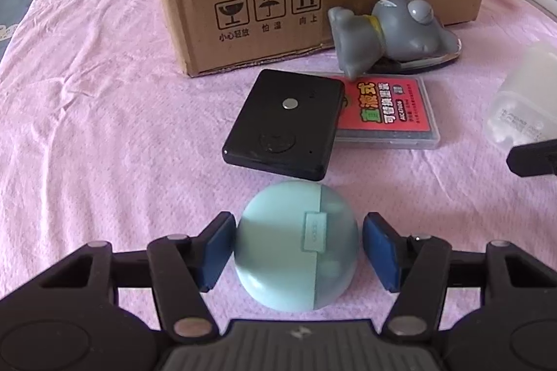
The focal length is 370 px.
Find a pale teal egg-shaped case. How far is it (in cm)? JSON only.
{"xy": [295, 246], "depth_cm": 12.9}
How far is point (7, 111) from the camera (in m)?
0.219
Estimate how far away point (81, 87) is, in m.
0.233
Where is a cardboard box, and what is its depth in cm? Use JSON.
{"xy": [305, 1], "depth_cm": 22.3}
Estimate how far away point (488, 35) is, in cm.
28.4
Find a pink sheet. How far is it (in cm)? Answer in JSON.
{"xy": [84, 99], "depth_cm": 22.4}
